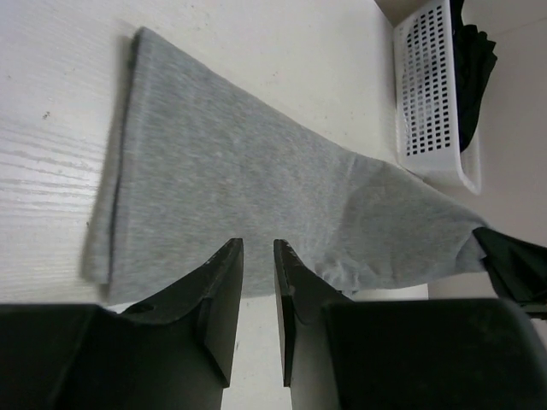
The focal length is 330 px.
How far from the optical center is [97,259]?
19.6 cm

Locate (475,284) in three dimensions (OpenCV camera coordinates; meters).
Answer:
(0.432, 0.154, 0.683)

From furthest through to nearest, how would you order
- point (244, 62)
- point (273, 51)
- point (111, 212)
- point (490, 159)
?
point (490, 159) > point (273, 51) > point (244, 62) > point (111, 212)

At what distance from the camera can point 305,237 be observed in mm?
359

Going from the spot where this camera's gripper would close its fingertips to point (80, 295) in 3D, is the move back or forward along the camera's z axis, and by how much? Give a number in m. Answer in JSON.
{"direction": "forward", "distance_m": 0.038}

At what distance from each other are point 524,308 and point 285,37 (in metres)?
0.36

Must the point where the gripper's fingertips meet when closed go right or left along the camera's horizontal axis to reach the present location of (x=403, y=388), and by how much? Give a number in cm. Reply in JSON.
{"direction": "right", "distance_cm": 1.7}

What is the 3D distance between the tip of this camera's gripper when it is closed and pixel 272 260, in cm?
17.0

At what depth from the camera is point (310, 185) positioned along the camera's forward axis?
1.213 feet

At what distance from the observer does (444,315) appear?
3.2 centimetres

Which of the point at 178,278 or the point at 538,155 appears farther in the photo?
the point at 538,155

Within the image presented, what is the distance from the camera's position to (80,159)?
0.19 meters

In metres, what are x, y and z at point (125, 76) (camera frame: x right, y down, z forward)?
(-0.093, -0.087, 0.216)

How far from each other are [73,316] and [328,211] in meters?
0.37

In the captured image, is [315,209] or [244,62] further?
[315,209]

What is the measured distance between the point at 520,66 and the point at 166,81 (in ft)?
2.50

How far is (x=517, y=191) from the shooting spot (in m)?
0.66

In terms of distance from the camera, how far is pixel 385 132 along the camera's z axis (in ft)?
1.87

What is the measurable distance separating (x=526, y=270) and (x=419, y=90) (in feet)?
1.21

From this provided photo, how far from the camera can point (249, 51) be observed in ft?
1.02

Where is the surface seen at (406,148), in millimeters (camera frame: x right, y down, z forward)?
(251, -111, 597)

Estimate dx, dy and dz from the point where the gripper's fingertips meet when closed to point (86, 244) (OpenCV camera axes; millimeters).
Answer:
(-100, 4, 42)

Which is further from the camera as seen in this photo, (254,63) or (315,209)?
(315,209)

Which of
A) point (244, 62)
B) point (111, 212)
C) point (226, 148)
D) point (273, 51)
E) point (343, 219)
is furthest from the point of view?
point (343, 219)

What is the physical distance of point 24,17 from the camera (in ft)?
0.58

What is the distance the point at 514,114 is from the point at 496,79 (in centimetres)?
8.8

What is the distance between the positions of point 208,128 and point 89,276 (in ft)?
0.46
